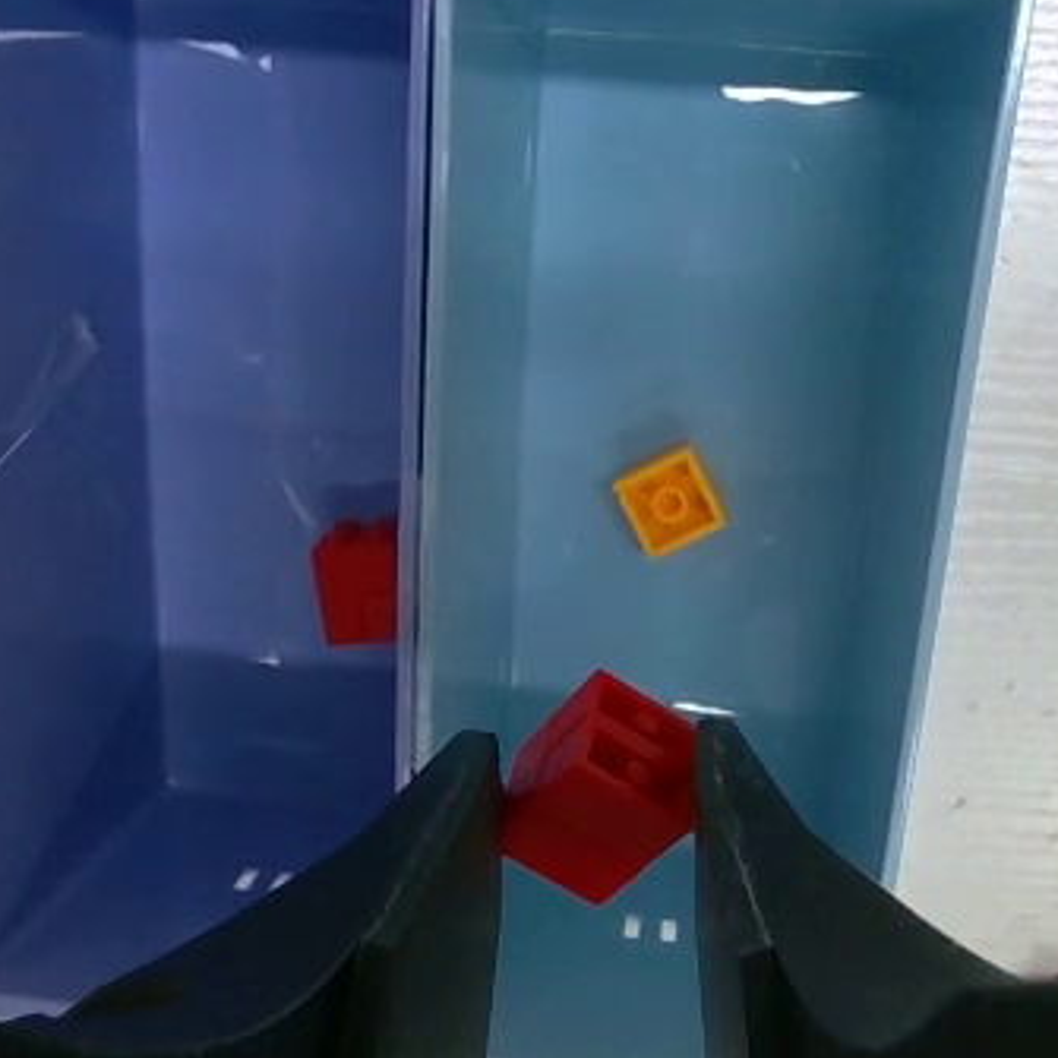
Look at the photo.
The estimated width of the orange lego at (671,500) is 1.7 cm.
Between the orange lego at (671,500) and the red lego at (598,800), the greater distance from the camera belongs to the orange lego.
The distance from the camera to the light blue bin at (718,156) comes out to 22.3 cm.
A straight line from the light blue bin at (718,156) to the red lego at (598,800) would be 13.1 cm long.
